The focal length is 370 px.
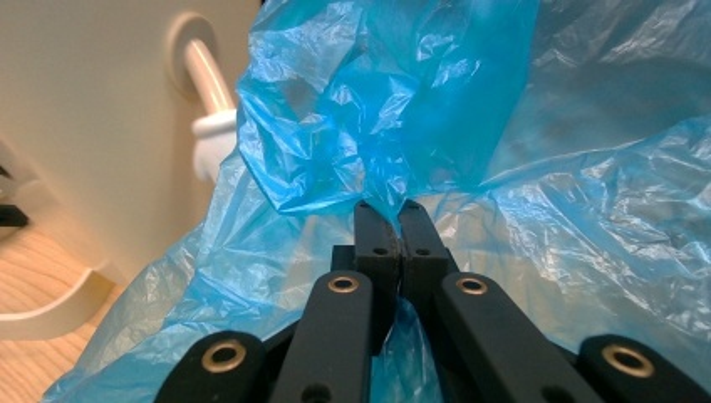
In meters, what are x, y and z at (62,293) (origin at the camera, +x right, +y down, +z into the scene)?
(-0.276, 0.087, 0.342)

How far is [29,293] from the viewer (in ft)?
1.123

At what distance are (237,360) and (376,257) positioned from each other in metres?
0.035

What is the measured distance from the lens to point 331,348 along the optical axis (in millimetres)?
54

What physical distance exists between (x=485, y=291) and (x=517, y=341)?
14mm

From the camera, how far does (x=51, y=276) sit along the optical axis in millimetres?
356

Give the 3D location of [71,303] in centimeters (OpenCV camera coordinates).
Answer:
(-23.9, 8.6, 30.5)

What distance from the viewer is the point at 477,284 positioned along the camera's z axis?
0.233ft

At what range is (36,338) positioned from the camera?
1.008ft

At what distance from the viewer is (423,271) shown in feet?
0.256

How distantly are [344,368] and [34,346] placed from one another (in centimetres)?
38.2

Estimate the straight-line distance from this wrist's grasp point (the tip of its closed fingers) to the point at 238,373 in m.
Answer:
0.068

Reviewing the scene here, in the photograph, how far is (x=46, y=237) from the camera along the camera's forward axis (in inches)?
15.49

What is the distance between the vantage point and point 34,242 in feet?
1.275

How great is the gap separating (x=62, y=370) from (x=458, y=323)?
35.7 centimetres

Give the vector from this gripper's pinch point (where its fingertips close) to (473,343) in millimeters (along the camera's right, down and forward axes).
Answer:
(10, 16, -56)

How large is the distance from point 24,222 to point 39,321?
0.163 metres

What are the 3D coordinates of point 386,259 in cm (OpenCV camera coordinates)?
(0.7, 1.3, 7.9)

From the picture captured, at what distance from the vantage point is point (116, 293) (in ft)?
1.105

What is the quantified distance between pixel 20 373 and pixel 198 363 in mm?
355
